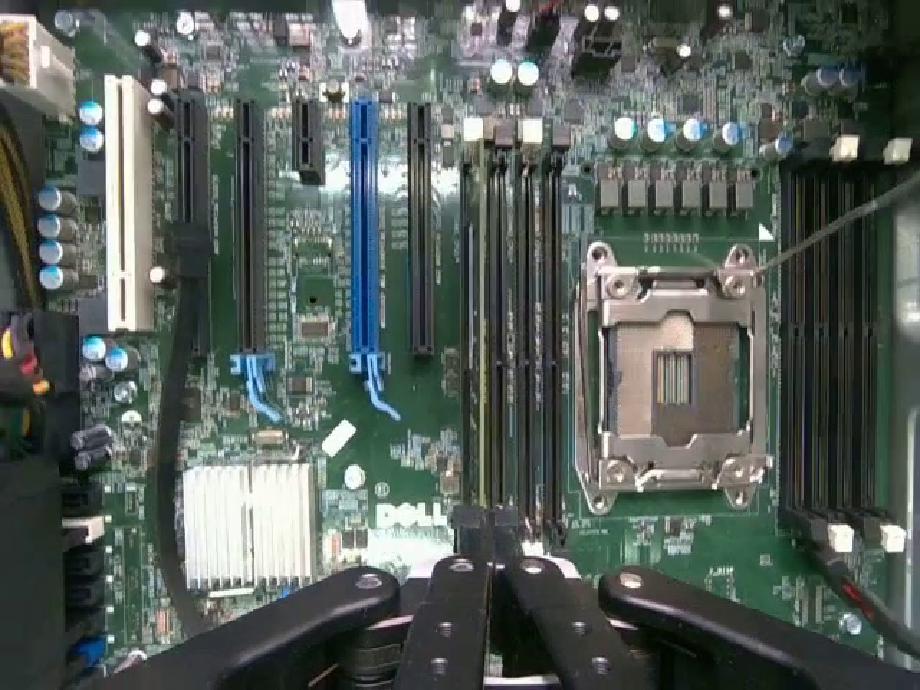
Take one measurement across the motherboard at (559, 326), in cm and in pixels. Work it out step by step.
Physical size ≈ 30.8 cm
Opposite edges: (80, 333), (888, 322)
Apparent size = √((888 − 80)² + (333 − 322)²) = 808 px
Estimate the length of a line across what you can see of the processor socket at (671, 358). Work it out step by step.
Physical size ≈ 8.3 cm
Opposite edges: (669, 269), (674, 489)
Apparent size = √((674 − 669)² + (489 − 269)²) = 220 px
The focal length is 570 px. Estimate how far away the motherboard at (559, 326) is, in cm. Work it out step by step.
Depth = focal length × physical size / apparent size = 570 × 30.8 / 808 = 21.7 cm
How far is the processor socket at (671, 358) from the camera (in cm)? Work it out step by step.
Depth = focal length × physical size / apparent size = 570 × 8.3 / 220 = 21.5 cm
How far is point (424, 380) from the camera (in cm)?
21.3
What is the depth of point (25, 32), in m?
0.179
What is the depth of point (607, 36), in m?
0.209
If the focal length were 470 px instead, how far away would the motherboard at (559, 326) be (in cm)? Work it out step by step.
Depth = focal length × physical size / apparent size = 470 × 30.8 / 808 = 17.9 cm
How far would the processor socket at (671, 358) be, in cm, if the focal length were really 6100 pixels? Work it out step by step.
Depth = focal length × physical size / apparent size = 6100 × 8.3 / 220 = 230.1 cm
